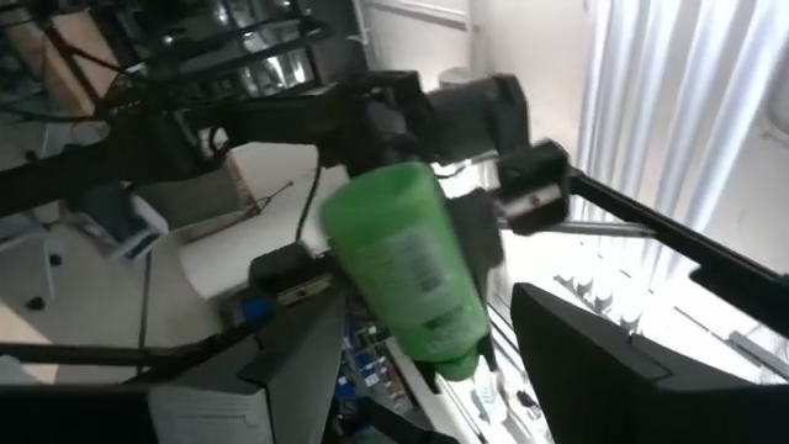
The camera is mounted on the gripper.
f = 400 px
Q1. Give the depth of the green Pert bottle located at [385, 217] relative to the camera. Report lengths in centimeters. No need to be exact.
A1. about 11 centimeters

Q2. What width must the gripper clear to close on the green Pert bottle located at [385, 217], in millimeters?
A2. about 37 millimeters

